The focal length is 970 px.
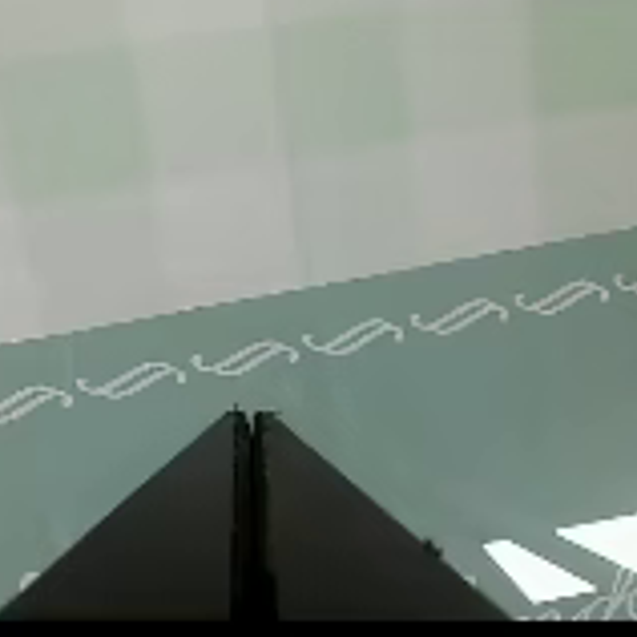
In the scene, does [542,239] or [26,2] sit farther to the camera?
[542,239]

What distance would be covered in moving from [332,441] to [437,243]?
7.2cm

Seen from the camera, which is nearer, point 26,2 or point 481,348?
point 26,2

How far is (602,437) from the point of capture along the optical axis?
338 mm

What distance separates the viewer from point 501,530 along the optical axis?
13.28 inches

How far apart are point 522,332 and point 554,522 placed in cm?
7.0

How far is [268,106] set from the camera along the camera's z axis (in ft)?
0.93

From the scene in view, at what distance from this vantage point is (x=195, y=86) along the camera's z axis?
27.7 cm

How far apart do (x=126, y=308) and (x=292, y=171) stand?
0.06 metres

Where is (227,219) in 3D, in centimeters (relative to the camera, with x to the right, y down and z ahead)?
(-2.7, -3.0, 28.9)

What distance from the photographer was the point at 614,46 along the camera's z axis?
306 mm

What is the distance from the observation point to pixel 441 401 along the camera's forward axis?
0.32 metres

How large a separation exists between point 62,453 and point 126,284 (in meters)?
0.06

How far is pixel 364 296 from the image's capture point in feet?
1.00

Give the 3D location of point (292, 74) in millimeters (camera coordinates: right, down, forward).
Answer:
(-8, -72, 283)

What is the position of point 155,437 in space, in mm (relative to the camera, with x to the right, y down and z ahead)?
(-51, 37, 300)

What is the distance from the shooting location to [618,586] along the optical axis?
0.35 metres

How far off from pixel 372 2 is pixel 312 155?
0.157ft

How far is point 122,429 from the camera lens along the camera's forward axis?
0.973 feet

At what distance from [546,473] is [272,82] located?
0.16m
